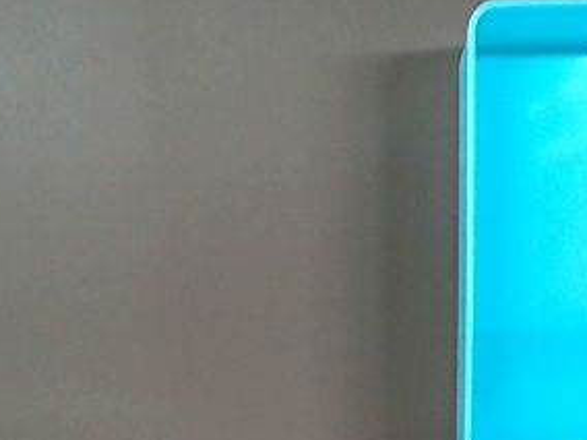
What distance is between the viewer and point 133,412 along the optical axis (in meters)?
0.56

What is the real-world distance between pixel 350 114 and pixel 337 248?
88mm

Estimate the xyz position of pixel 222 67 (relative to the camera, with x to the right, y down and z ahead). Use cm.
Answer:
(-4.5, -9.7, 53.6)

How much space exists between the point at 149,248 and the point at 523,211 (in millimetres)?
252

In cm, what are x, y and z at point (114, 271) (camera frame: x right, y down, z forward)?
(-12.1, 3.6, 55.0)

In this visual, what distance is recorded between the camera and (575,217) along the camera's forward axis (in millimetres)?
528

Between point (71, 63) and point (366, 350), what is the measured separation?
27.1 centimetres

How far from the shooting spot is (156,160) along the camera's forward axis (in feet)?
1.78

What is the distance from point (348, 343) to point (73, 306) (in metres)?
0.19

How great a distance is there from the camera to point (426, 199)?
53.3cm

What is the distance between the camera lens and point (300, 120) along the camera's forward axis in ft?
1.75

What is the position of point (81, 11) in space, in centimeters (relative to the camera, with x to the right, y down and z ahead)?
(-13.5, -13.1, 54.0)

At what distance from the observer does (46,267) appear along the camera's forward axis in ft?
1.81

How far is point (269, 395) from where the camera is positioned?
0.55 metres

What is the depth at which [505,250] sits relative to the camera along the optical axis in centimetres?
53.2

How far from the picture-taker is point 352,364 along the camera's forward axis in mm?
543

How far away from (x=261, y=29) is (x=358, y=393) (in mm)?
249

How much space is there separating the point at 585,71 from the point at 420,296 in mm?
180
